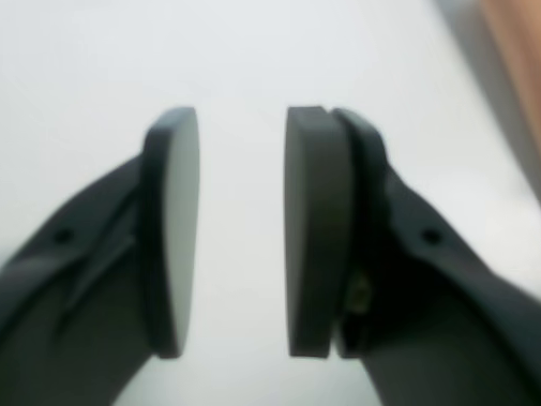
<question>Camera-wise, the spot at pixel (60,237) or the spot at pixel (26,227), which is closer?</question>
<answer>The spot at pixel (60,237).</answer>
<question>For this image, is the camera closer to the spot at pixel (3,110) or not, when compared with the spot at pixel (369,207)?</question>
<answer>No.</answer>
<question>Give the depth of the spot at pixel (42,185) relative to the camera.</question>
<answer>6.9 inches.</answer>
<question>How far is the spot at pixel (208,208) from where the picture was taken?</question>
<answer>6.8 inches.</answer>
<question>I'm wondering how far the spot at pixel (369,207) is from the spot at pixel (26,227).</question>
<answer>4.7 inches.</answer>
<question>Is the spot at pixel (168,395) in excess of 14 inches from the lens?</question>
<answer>No.</answer>
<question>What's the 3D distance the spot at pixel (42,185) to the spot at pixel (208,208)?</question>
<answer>2.0 inches.</answer>
